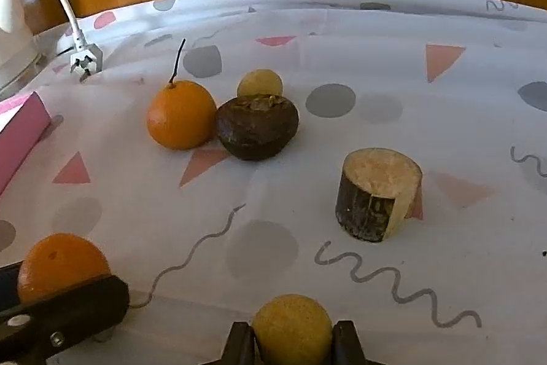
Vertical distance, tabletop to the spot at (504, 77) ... 16 millimeters.
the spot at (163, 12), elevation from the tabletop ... 26 millimeters.
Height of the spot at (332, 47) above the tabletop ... 24 millimeters.
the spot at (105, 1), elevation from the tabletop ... 49 millimeters.
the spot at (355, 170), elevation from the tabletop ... 22 millimeters.
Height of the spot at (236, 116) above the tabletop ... 20 millimeters.
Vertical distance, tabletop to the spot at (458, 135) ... 0 millimeters.
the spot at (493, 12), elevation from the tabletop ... 22 millimeters.
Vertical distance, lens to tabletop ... 119 millimeters.
